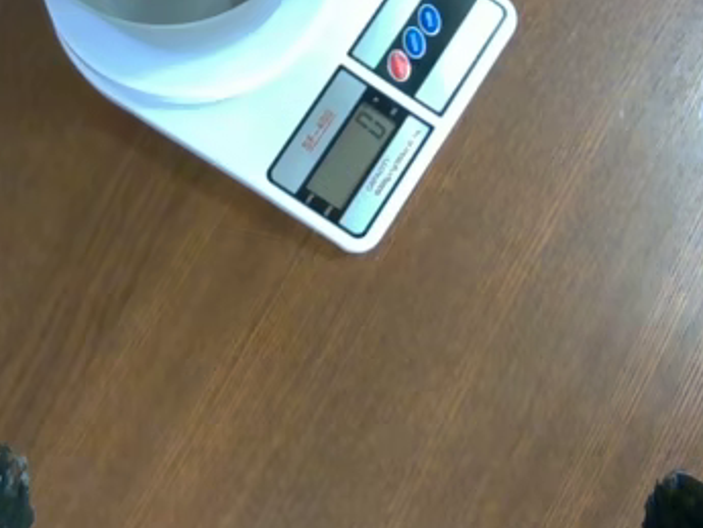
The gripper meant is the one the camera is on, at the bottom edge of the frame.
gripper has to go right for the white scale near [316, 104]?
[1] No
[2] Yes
1
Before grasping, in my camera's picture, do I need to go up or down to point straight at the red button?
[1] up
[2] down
1
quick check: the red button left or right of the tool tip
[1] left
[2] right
2
